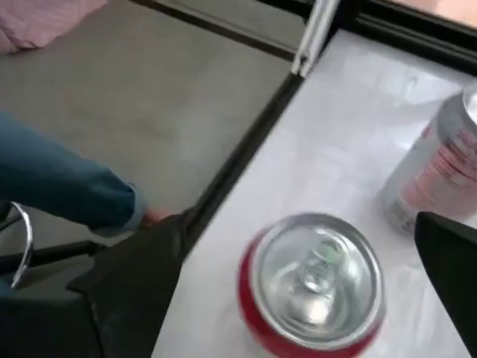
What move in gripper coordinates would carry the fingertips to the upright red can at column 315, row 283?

right 0.7 cm, then down 3.0 cm, then forward 0.9 cm

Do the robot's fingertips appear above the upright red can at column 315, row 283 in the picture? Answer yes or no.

yes

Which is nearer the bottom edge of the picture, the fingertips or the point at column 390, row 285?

the point at column 390, row 285

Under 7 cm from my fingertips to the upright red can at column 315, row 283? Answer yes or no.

yes

